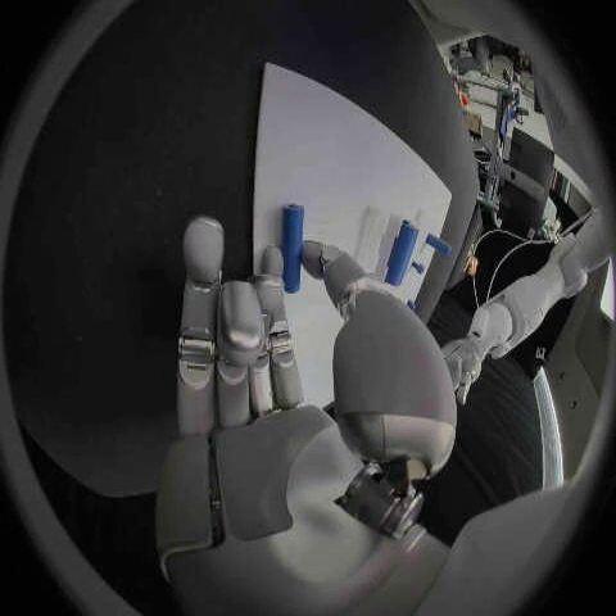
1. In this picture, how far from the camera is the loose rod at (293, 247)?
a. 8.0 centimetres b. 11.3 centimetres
b
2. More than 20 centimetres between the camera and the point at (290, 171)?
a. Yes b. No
b
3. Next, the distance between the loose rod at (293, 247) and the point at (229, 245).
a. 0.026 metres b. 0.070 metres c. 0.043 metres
c
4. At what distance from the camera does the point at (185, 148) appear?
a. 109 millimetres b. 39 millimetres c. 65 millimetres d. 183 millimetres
c
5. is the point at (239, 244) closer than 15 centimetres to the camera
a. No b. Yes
b
